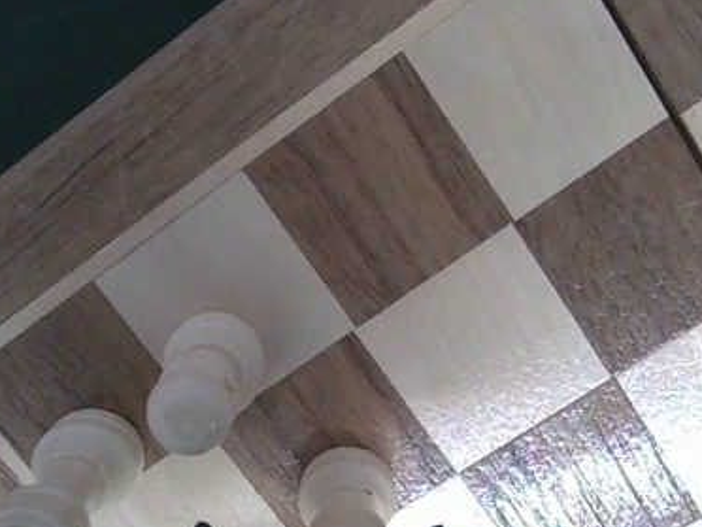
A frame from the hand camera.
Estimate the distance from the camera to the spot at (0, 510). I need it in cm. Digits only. 9.1
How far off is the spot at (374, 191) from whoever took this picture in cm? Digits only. 11.4
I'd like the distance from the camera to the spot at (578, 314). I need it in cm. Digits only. 11.8
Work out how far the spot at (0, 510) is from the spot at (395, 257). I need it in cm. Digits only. 6.6
